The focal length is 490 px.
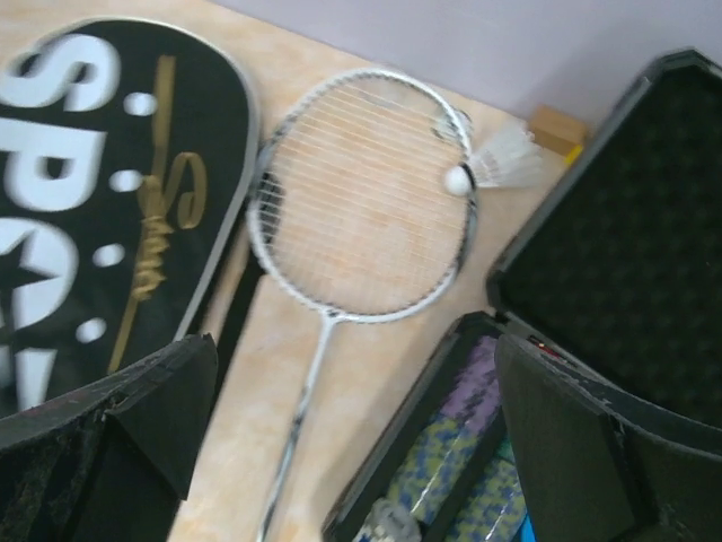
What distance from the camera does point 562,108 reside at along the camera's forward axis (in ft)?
1.51

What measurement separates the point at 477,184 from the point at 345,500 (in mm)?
279

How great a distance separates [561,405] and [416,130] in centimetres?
39.9

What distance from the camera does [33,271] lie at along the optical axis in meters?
0.38

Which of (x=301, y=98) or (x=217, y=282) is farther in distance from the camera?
(x=301, y=98)

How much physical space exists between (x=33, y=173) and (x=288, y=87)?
23.1 cm

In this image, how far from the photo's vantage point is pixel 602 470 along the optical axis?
8.2cm

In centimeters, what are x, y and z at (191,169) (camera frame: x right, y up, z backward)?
(-14.3, 8.5, -41.1)

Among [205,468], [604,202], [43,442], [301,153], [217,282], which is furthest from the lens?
[301,153]

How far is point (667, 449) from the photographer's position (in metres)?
0.07

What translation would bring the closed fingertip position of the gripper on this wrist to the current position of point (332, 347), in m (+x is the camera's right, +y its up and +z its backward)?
(-0.020, -0.041, -0.255)

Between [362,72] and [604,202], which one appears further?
[362,72]

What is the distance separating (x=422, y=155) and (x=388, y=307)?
14.9 cm

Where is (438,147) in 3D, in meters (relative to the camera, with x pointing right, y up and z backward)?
(0.073, 0.117, -0.462)

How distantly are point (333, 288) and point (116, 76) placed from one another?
0.26 m

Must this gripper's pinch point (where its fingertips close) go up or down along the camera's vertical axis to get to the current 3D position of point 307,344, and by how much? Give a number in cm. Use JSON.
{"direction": "down", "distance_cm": 3.9}

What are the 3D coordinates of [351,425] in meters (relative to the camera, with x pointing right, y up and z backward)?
(-0.008, -0.123, -0.388)

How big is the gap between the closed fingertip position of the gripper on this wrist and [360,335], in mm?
261

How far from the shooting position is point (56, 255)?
390 mm

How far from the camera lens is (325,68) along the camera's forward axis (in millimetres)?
472

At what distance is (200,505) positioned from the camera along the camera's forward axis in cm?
36.2

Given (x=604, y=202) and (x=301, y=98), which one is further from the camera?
(x=301, y=98)

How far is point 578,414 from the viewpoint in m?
0.09

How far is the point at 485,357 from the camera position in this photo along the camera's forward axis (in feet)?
1.15

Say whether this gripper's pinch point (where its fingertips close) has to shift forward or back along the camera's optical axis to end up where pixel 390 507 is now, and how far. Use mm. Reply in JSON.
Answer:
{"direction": "forward", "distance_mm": 174}

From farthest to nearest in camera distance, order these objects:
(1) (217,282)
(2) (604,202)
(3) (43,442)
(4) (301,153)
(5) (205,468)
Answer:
(4) (301,153) → (1) (217,282) → (5) (205,468) → (2) (604,202) → (3) (43,442)

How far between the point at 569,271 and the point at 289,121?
0.27 meters
